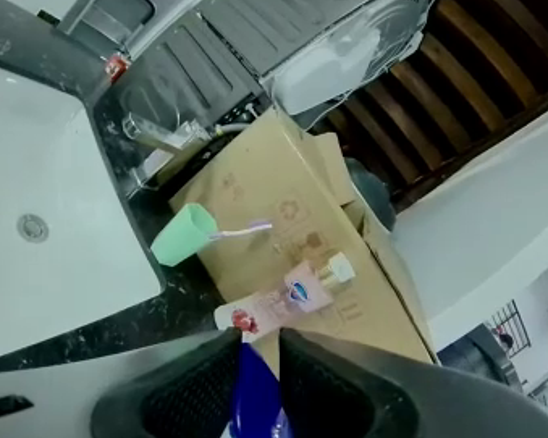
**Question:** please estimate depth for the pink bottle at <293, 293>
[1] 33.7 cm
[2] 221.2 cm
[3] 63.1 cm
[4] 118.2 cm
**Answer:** 1

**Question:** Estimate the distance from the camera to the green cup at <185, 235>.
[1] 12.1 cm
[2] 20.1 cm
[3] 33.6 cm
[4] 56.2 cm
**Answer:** 3

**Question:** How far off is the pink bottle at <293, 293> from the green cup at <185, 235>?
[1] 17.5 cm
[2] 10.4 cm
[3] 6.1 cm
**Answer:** 1

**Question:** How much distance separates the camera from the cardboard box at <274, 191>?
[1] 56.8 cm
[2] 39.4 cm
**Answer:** 2

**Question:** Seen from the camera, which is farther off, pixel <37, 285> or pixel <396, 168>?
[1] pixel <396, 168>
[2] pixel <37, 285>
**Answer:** 1

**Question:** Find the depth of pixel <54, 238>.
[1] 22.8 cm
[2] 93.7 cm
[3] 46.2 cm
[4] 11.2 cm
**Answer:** 1

